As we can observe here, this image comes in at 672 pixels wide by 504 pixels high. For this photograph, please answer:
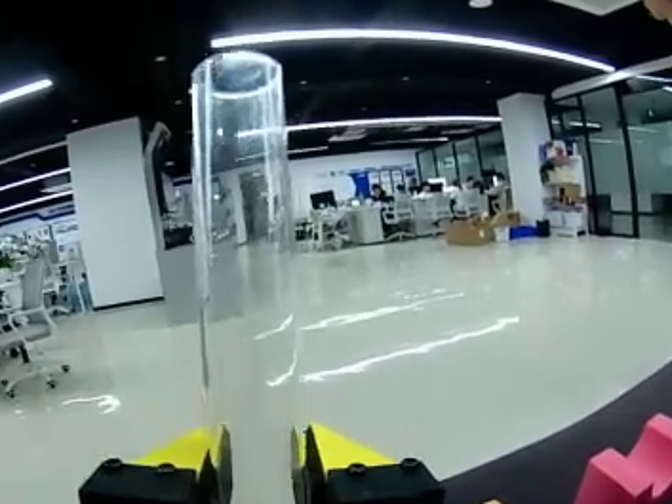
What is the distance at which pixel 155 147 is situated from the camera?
4.579 m

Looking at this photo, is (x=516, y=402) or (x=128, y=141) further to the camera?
(x=128, y=141)

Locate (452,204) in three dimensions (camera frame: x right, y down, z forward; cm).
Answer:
(178.3, -73.7, 596.6)

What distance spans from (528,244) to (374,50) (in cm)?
332.6

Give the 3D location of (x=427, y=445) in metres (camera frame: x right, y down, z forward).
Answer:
(0.396, 0.775, 1.478)

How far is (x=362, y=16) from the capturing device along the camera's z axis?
3437 mm

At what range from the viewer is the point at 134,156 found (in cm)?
429.5

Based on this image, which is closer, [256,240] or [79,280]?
[256,240]

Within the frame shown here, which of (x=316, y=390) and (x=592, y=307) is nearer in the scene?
(x=316, y=390)

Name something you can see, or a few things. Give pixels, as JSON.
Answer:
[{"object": "clear test tube", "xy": [242, 257]}]

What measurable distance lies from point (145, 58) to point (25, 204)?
3102mm

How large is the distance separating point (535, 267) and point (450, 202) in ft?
6.795

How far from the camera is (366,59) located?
4472 mm

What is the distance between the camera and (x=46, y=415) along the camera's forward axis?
67.90 inches

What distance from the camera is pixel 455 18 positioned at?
3.601 metres

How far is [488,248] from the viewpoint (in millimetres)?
5388

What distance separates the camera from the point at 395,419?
67.42 inches

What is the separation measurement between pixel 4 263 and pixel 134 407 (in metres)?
2.921
